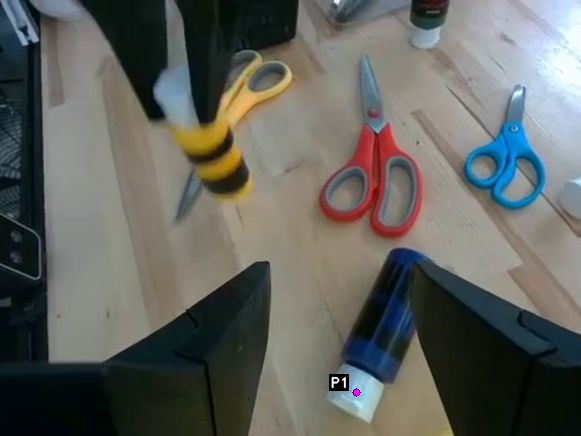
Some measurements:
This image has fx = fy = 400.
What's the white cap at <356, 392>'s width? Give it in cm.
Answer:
Approximately 2.5 centimetres.
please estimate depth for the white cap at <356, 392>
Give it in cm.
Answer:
Around 20.7 centimetres.
